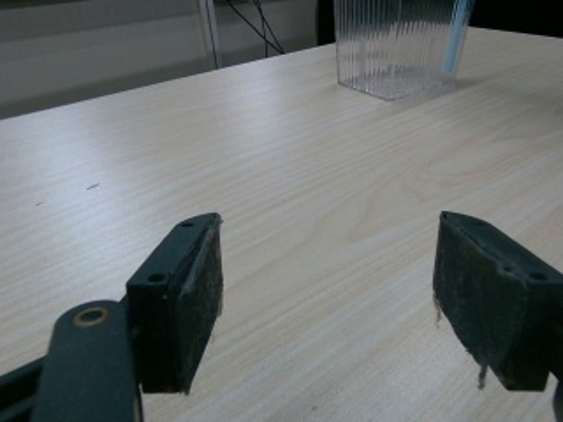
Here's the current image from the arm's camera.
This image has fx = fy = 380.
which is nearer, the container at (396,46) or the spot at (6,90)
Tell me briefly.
Should be the container at (396,46).
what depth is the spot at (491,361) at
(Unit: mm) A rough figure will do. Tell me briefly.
Estimated at 75 millimetres.
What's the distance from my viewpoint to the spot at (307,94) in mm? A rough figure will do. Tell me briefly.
Maybe 379 millimetres.
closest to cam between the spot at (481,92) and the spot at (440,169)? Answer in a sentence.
The spot at (440,169) is nearer.
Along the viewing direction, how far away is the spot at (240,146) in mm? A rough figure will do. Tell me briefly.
293 millimetres, roughly.
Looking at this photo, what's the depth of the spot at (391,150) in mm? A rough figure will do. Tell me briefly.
Looks like 271 millimetres.
